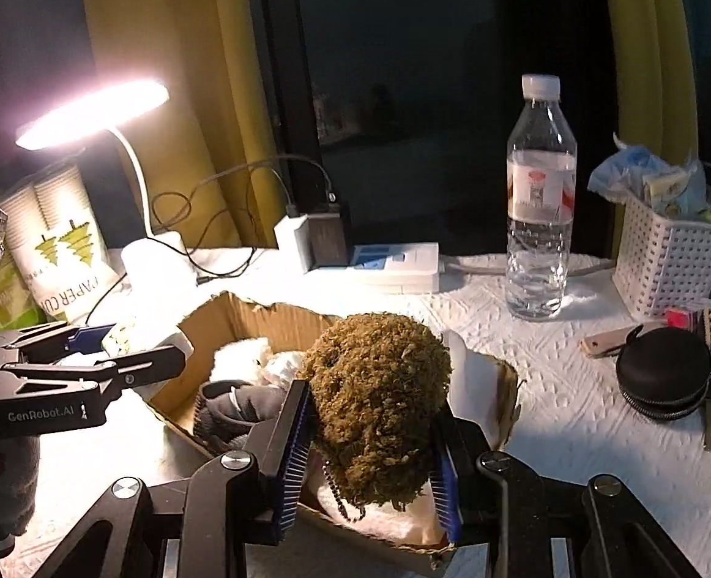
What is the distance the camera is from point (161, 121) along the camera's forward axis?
495 millimetres

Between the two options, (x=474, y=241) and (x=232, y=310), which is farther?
(x=474, y=241)

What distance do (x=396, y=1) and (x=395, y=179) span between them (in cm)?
40.9

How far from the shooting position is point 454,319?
1.180 ft

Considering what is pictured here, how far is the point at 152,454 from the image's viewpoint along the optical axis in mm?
259

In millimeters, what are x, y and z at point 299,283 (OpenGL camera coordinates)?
(-64, 7, -428)

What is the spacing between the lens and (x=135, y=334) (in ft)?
0.689

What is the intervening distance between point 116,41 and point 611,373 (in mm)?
763

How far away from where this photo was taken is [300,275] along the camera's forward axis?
1.406 feet

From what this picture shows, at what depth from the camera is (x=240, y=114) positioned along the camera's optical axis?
1.761 feet

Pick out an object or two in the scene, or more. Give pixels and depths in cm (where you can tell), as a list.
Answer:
- grey glove (235,411): 23.3 cm
- black round case (664,374): 20.0 cm
- brown fuzzy plush (379,398): 10.1 cm
- box (235,319): 33.9 cm
- water bottle (541,196)
- white basket (670,251): 25.3 cm

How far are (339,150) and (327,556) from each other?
763 mm

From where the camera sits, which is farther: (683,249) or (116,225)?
(116,225)

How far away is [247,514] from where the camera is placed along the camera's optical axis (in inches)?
2.64

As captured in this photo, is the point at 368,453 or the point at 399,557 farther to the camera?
the point at 399,557

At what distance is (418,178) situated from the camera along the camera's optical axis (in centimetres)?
82.2

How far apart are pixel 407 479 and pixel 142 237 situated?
0.711 m

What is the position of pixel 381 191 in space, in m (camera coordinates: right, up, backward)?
(0.059, 0.222, -0.843)
